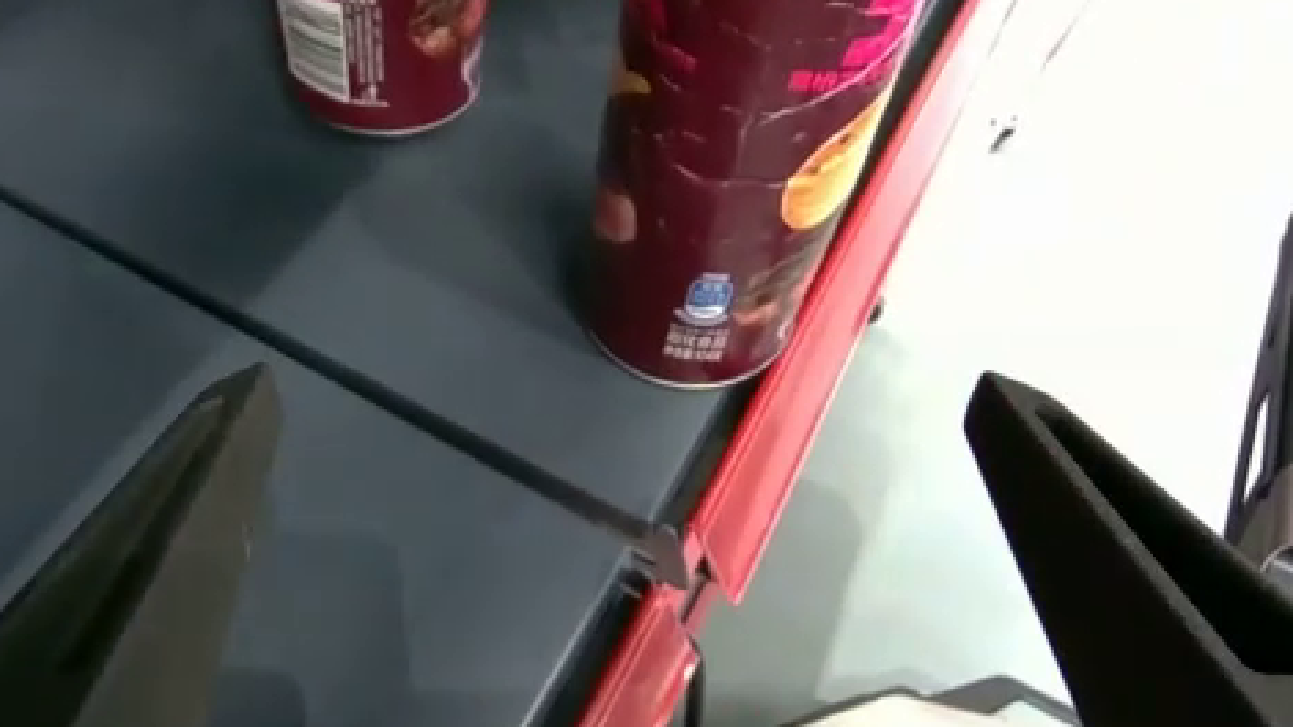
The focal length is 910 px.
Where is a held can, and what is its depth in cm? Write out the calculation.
Location: (371, 31)
Opposite edges: (281, 34), (481, 34)
Span in the image = 481 − 281 = 200 px
Physical span ≈ 5.9 cm
Depth = focal length × physical span ÷ span in the image = 910 × 5.9 ÷ 200 = 26.8 cm
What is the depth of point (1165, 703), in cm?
8.7
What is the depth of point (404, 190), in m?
0.299
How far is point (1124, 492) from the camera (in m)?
0.101
